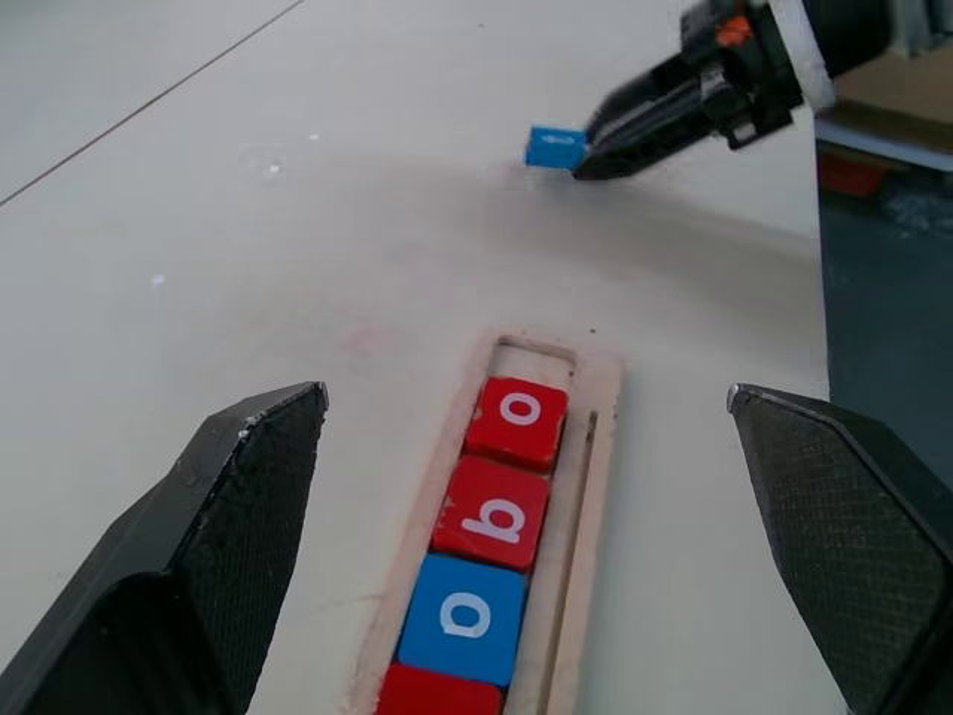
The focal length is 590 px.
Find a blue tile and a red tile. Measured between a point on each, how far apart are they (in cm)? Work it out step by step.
Blue tile: at (465, 618), depth ≈ 16.2 cm
Red tile: at (514, 431), depth ≈ 20.2 cm
Gap in the image plane ≈ 5.0 cm
Depth gap = 20.2 - 16.2 = 4.0 cm
Straight-line distance = √(gap in the image plane² + depth gap²) = √(5.0² + 4.0²) = 6.4 cm
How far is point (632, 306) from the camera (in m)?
0.262
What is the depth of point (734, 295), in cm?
27.1
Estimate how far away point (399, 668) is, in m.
0.154
